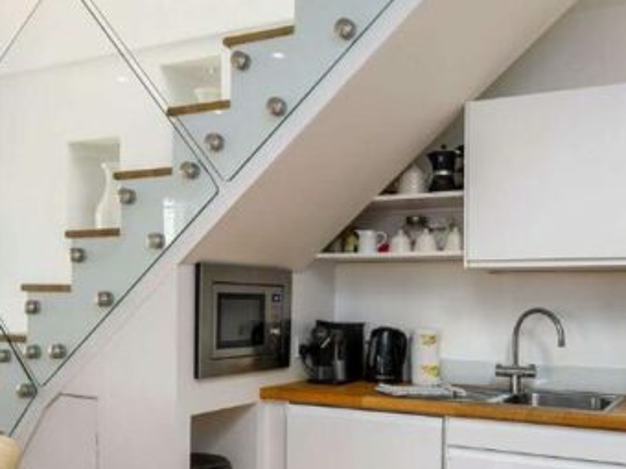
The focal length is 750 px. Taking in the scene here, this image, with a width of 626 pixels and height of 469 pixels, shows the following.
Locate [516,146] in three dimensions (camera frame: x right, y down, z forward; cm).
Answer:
(73, -30, 280)

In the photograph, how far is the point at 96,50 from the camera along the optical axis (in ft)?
8.94

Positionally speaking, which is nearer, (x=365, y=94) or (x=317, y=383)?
(x=365, y=94)

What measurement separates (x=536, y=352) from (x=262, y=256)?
3.88 ft

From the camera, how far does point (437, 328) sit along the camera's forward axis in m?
3.23

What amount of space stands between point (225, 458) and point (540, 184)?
1534 mm

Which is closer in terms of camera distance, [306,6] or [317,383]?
[306,6]

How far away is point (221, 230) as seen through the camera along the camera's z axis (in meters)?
2.53

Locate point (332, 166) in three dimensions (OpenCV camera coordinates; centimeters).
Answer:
(7, -22, 265)

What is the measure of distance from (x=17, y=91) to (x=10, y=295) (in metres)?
0.75

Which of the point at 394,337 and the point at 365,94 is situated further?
the point at 394,337

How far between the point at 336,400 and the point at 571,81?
1.59 metres

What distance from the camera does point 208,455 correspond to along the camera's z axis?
274 centimetres

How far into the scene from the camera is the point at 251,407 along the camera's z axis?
2.85 meters

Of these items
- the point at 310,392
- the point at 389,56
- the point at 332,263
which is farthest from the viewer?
the point at 332,263

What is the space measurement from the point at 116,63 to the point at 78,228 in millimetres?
591

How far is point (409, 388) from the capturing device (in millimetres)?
2855

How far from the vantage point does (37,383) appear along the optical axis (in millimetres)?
2735

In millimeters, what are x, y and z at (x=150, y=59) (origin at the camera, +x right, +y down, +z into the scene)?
(-553, -576, 2659)

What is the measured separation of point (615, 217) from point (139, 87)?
1695 millimetres

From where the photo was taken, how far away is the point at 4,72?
2.90 m

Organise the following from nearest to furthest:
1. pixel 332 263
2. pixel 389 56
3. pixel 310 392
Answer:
pixel 389 56 → pixel 310 392 → pixel 332 263

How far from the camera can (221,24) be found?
8.61ft
